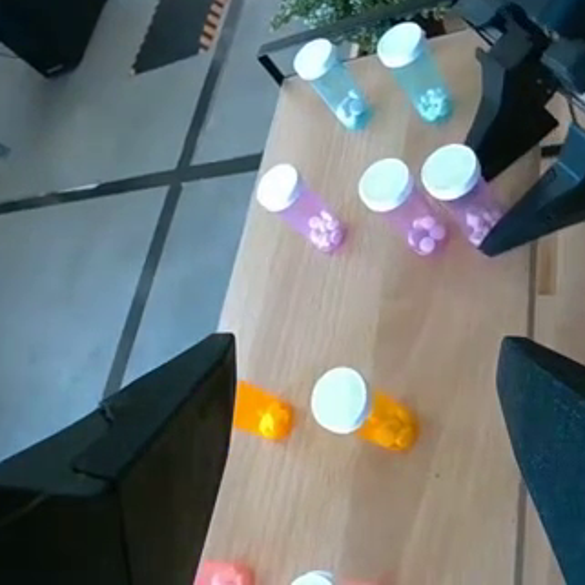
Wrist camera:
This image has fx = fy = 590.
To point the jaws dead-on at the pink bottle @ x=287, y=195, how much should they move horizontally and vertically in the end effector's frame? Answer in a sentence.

Go 31mm to the left and 21mm down.

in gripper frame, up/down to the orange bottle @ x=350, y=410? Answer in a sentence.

That's 84mm down, gripper frame.

